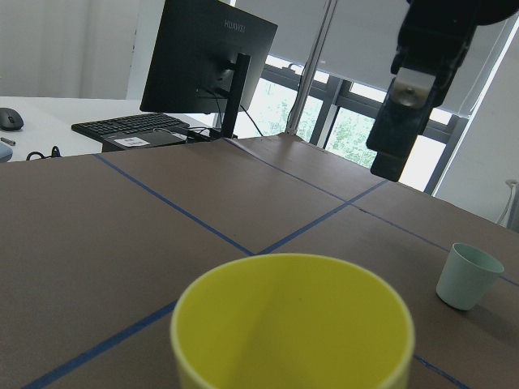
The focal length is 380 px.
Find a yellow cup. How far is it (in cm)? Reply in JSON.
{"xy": [276, 320], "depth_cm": 13.6}
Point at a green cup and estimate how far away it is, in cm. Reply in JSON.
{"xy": [471, 271], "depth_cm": 54.7}
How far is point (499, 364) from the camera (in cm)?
48.8
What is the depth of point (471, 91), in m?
2.04
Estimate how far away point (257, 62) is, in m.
1.28
